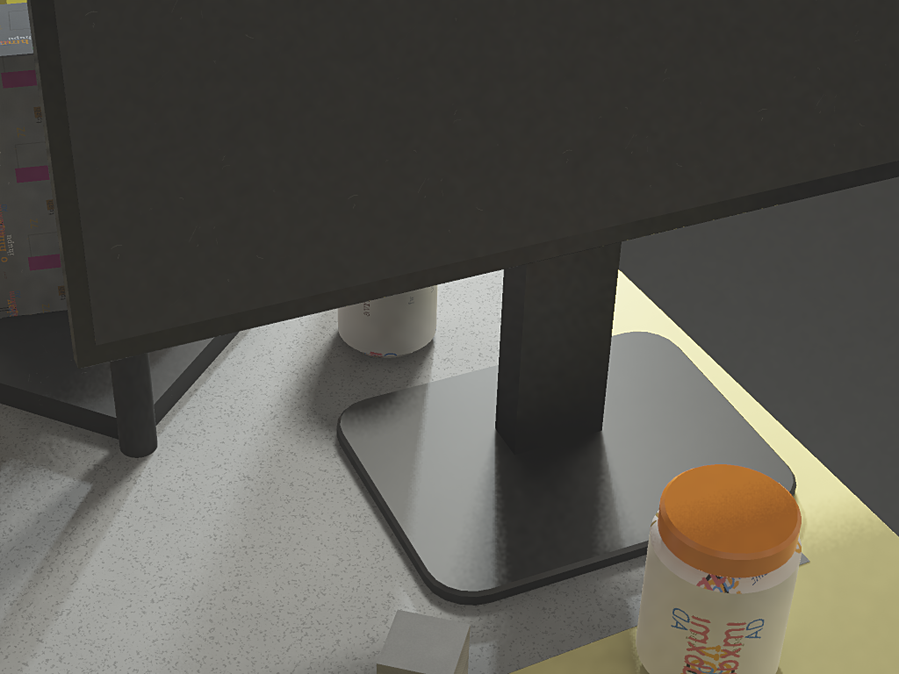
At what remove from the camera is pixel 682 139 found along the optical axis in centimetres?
84.3

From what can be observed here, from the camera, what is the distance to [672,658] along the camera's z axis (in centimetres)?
79.4

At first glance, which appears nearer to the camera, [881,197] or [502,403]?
[502,403]

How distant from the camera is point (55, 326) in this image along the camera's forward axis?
1.01m

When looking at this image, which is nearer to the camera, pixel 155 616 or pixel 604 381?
pixel 155 616

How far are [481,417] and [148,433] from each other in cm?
18.6

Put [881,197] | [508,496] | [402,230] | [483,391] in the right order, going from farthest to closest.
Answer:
[881,197]
[483,391]
[508,496]
[402,230]

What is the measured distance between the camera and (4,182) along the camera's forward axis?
962 mm

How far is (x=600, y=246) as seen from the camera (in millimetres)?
861

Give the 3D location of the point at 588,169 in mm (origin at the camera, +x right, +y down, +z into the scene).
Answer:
(68, -82, 828)

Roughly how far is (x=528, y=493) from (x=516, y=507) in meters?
0.01

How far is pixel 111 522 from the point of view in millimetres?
897

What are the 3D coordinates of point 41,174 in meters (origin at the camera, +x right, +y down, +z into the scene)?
(-0.233, -0.093, 0.965)

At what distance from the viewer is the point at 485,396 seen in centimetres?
97.6

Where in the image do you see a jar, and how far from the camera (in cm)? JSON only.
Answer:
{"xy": [719, 574], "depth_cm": 75.5}

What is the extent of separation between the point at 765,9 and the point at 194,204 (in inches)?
11.53

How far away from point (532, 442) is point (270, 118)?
0.28m

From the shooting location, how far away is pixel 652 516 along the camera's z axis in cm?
89.7
